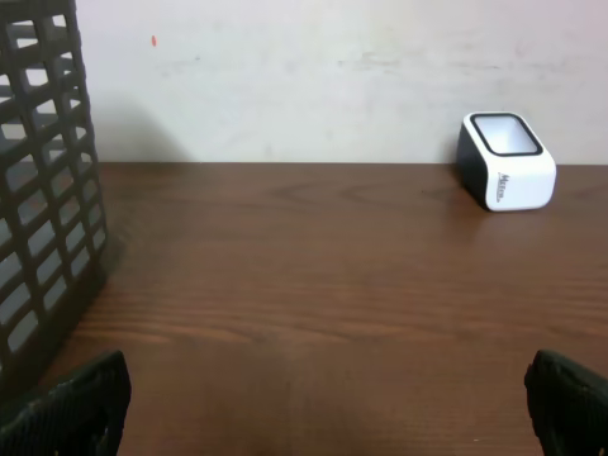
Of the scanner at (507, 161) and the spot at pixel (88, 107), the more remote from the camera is the scanner at (507, 161).
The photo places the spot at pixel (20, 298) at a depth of 26 centimeters.
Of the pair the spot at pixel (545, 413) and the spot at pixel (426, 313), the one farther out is the spot at pixel (426, 313).
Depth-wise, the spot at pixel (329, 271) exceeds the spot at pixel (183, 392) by 11 centimeters.
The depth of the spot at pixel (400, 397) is 27 centimeters.
